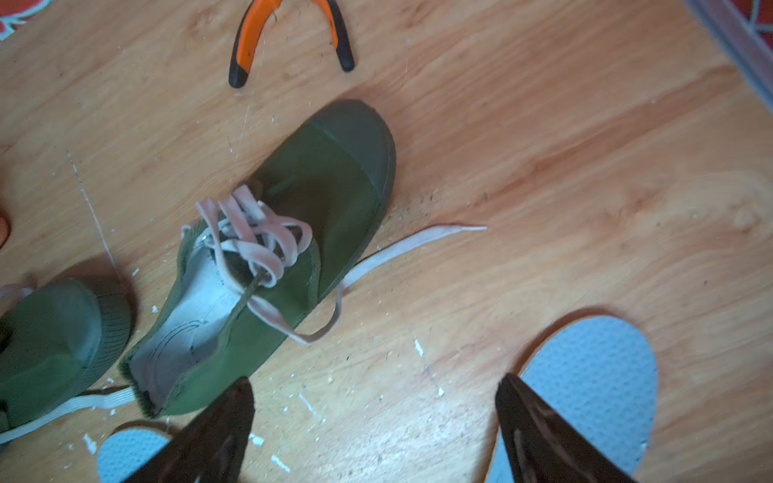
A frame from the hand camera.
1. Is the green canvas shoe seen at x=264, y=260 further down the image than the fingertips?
No.
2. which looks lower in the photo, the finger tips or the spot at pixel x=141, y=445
The spot at pixel x=141, y=445.
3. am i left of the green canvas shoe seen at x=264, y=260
no
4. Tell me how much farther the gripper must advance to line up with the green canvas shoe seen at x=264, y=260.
Approx. 5.6 centimetres.
